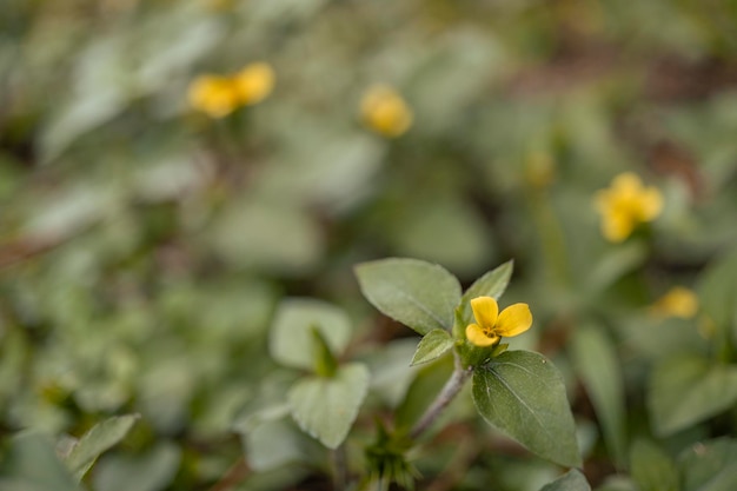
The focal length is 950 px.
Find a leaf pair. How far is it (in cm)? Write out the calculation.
Position in the image: (495, 378)
Endpoints: (379, 260), (579, 456)
Span in pixels = sqrt((579 - 379)^2 + (456 - 260)^2) = 280 px
True span: about 6.1 cm
Distance = focal length * true span / span in pixels = 950 * 6.1 / 280 = 20.7 cm
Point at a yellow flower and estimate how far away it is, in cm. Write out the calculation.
Position in the image: (626, 206)
Endpoints: (602, 230), (651, 186)
Span in pixels = sqrt((651 - 602)^2 + (230 - 186)^2) = 66 px
True span: about 2.2 cm
Distance = focal length * true span / span in pixels = 950 * 2.2 / 66 = 31.7 cm
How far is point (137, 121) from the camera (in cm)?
39.2
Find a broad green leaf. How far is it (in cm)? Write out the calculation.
Position in the image: (602, 383)
Endpoints: (588, 325), (623, 462)
Span in pixels = sqrt((623 - 588)^2 + (462 - 325)^2) = 141 px
True span: about 4.1 cm
Distance = focal length * true span / span in pixels = 950 * 4.1 / 141 = 27.6 cm
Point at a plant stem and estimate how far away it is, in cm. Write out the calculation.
Position in the image: (442, 398)
Endpoints: (413, 438), (464, 369)
Span in pixels = sqrt((464 - 413)^2 + (438 - 369)^2) = 86 px
True span: about 2.0 cm
Distance = focal length * true span / span in pixels = 950 * 2.0 / 86 = 22.1 cm
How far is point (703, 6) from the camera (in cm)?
41.3
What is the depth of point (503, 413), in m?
0.203
